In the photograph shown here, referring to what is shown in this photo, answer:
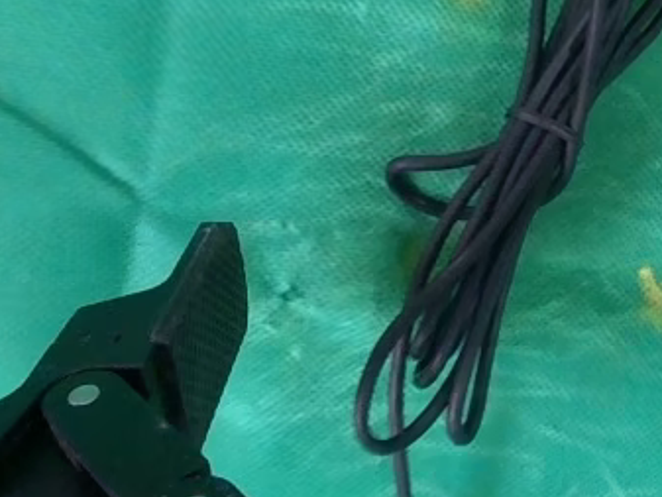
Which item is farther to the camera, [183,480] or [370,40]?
[370,40]

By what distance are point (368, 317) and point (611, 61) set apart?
75 millimetres

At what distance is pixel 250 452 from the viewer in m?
0.19

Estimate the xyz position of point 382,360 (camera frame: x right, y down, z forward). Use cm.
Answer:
(1.1, 2.3, 17.6)

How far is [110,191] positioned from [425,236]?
0.211 ft

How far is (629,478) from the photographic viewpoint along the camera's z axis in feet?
0.67

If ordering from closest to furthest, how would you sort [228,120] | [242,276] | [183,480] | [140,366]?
1. [183,480]
2. [140,366]
3. [242,276]
4. [228,120]

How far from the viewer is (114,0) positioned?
6.59 inches

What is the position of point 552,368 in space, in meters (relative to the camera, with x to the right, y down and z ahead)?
(0.052, 0.028, 0.195)

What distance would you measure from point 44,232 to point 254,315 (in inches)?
1.73

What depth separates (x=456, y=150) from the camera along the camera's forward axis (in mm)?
179

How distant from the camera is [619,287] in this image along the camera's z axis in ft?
0.63

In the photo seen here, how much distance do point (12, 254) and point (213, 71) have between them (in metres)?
0.05

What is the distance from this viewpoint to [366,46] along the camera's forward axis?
0.17m

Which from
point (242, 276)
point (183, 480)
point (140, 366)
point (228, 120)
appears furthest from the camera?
point (228, 120)

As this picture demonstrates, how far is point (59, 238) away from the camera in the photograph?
0.18 meters

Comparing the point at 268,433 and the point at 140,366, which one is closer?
the point at 140,366

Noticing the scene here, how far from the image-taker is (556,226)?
187mm

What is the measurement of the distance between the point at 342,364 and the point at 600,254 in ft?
0.21

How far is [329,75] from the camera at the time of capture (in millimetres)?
174

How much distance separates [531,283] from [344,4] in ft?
0.24

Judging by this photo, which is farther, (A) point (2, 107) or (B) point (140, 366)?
(A) point (2, 107)

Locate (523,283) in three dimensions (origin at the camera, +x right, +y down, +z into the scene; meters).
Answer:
(0.043, 0.008, 0.189)
